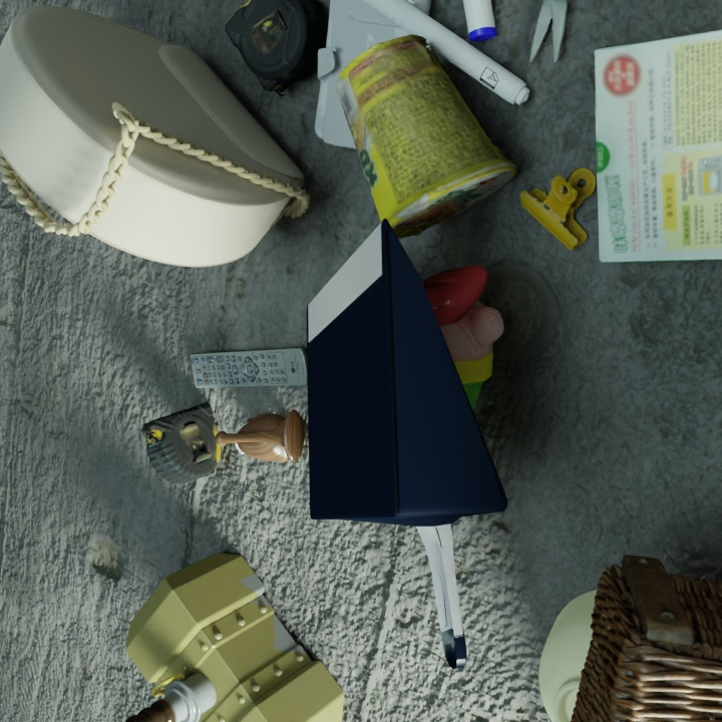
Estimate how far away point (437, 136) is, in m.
0.556
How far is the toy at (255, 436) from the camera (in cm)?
75.8
